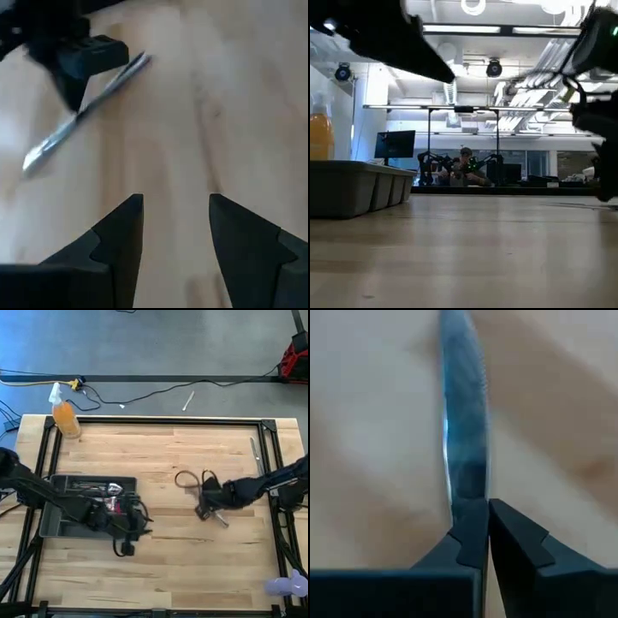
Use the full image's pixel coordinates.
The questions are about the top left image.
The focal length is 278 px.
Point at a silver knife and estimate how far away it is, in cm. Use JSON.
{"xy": [84, 111], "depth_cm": 34.7}
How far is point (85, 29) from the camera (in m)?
0.263
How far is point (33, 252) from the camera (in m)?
0.261
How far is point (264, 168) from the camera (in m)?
0.241
